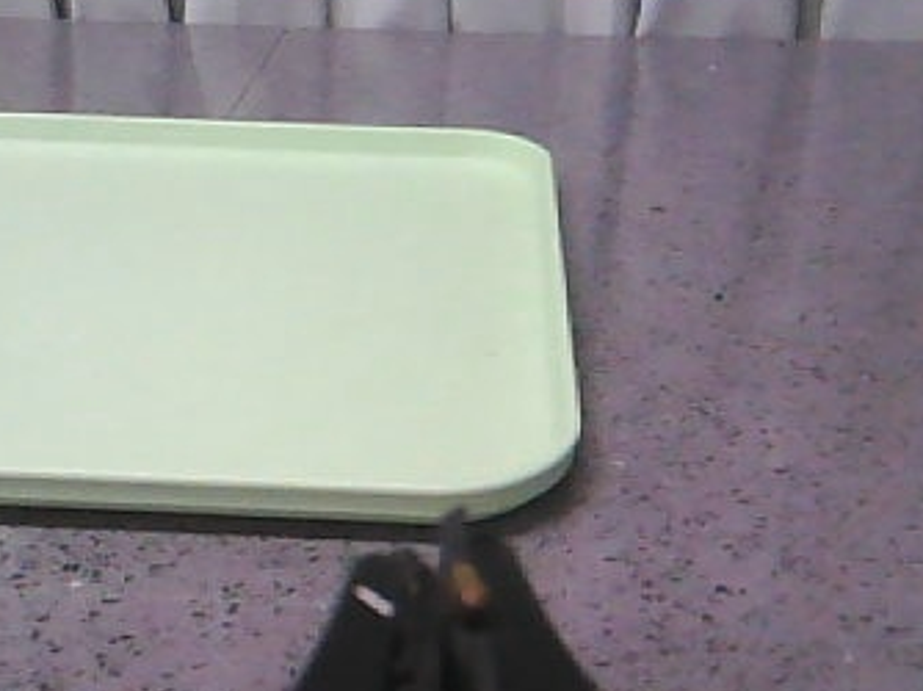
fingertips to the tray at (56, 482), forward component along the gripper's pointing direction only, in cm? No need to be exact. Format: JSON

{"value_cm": 16}

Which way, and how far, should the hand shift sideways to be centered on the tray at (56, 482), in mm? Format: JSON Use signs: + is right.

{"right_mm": -80}

